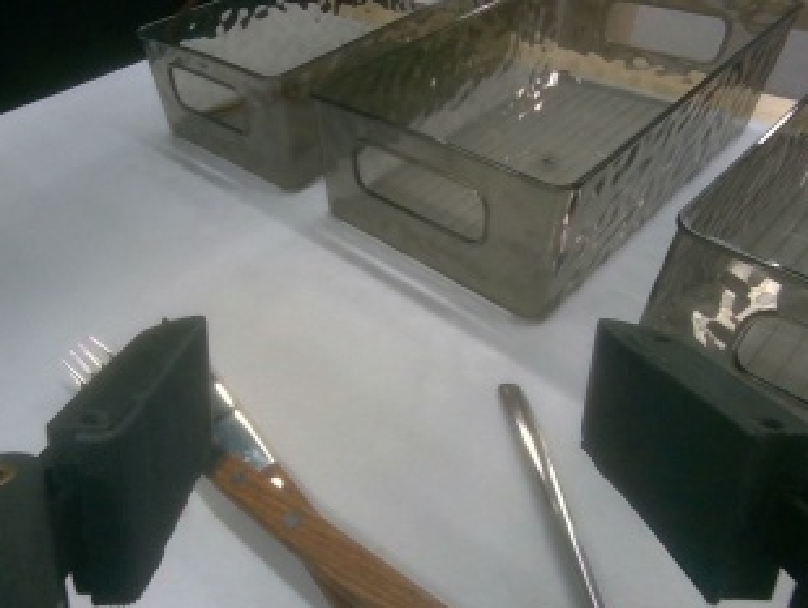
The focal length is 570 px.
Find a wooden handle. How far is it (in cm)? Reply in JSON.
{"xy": [379, 591], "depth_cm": 17.0}
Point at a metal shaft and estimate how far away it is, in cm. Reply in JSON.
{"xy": [514, 397], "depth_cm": 24.1}
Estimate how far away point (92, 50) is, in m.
0.741
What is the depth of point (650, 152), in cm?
26.0
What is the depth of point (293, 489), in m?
0.213
